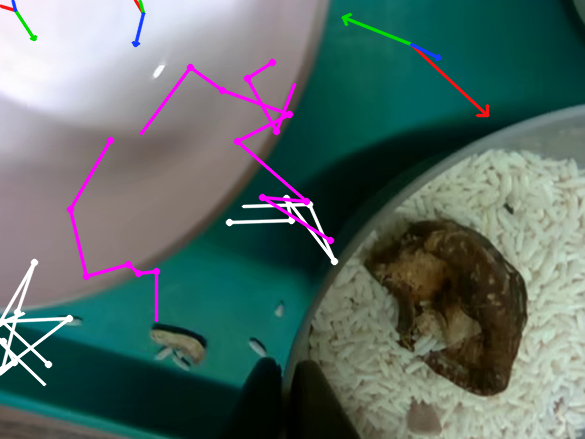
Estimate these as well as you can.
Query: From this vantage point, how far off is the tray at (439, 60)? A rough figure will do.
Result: 11cm
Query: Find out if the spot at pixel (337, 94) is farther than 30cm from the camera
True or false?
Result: false
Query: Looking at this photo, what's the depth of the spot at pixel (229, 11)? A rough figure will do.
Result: 10cm
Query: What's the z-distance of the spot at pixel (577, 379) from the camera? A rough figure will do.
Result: 12cm
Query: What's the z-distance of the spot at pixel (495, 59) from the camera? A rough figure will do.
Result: 11cm
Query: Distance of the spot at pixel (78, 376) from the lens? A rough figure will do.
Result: 12cm
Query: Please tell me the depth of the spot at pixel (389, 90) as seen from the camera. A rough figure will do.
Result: 11cm
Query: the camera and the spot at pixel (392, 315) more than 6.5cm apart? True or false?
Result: true
